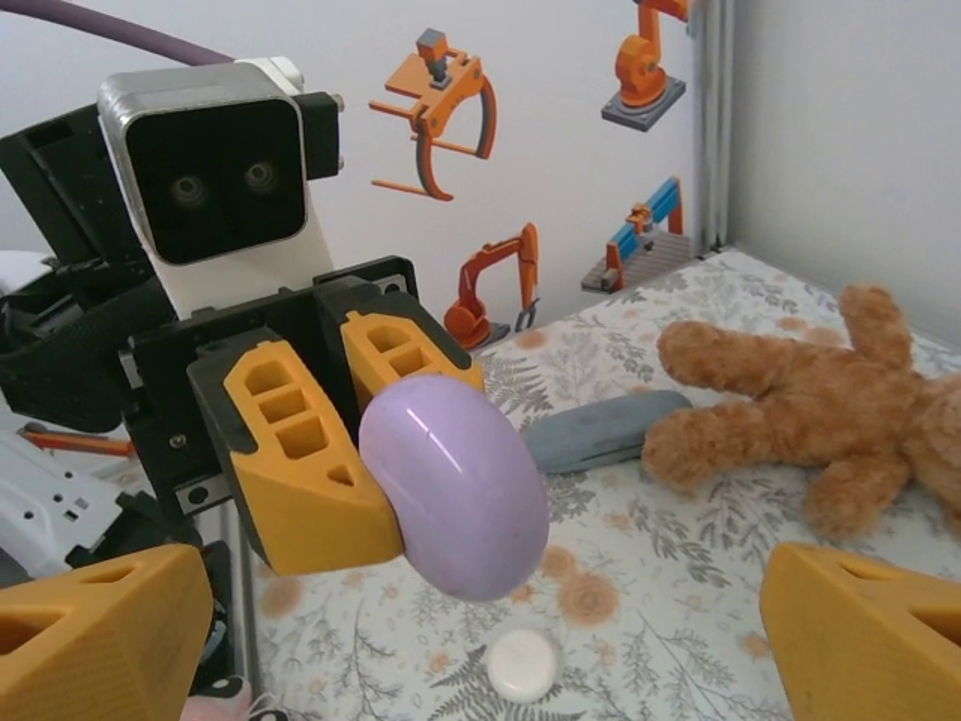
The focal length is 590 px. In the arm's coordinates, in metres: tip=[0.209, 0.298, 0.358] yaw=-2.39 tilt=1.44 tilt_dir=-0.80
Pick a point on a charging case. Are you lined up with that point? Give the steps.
Charging case: at (454, 488)
Where the gripper would land, going straight down: below the image
Error right in the image ≈ -0.006 m
Error up in the image ≈ 0.018 m
Image right, in the arm's axes = (cos(yaw), sin(yaw)) = (cos(-2.39), sin(-2.39)) = (-0.731, -0.683)
Image up, in the arm's axes = (-sin(yaw), cos(yaw)) = (0.683, -0.731)
Move = error right × image right + error up × image up = -0.006 × (-0.731, -0.683) + 0.018 × (0.683, -0.731) = (0.017, -0.009) m
Target = tip + move = (0.209, 0.298) + (0.017, -0.009) = (0.226, 0.289) m
Length of the move = √(0.017² + (-0.009)²) = 0.019 m
Lined up (within 0.02 m)? 0.019 < 0.02, so yes
